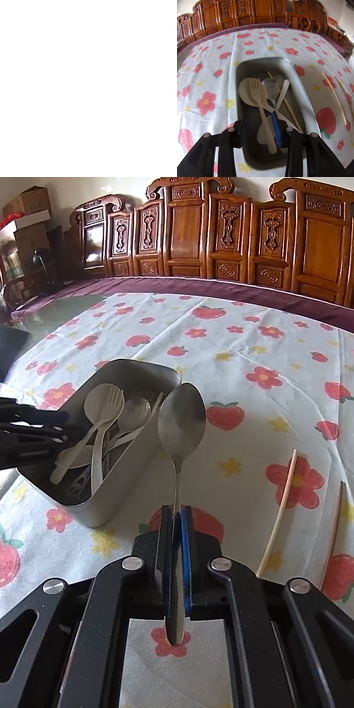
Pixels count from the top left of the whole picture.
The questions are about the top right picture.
From where the picture was taken, the cream knife located at (283,91) is about 185 mm away.
From the lens, the tray located at (300,87) is about 153 mm away.
Checking the spot at pixel (203,64) against the cream fork located at (256,88), the farther from the camera turns out to be the spot at pixel (203,64).
The distance from the camera to the spot at pixel (195,92) minus the distance to the cream spoon located at (245,92) comes out to 37 mm.
The distance from the camera to the spot at pixel (258,124) is 157 mm.
The spot at pixel (218,84) is farther from the camera than the spot at pixel (249,129) by 56 mm.
From the lens, the spot at pixel (216,131) is about 142 mm away.
The estimated depth of the spot at pixel (316,92) from the camera is 200 mm.
